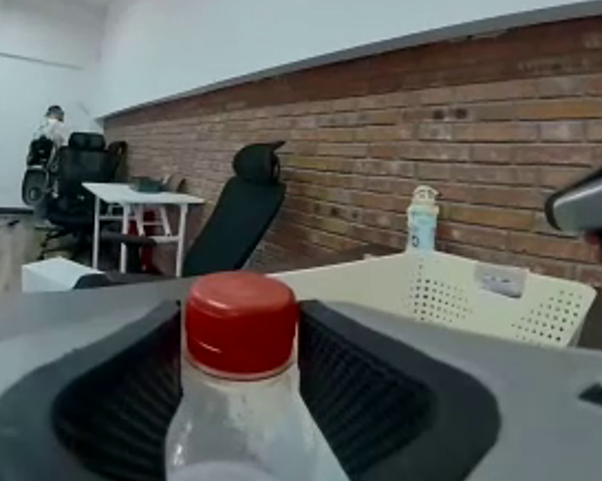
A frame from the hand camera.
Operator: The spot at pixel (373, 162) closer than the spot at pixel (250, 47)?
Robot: Yes
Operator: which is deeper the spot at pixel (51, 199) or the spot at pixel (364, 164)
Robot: That would be the spot at pixel (51, 199).
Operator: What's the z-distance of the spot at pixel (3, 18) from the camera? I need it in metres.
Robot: That's 2.56 m.
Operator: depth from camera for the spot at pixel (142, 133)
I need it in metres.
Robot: 2.76 m or so.
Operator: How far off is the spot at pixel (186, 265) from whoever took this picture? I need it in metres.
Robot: Close to 1.46 m.
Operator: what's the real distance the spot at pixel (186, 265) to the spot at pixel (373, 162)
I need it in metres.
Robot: I get 0.91 m.
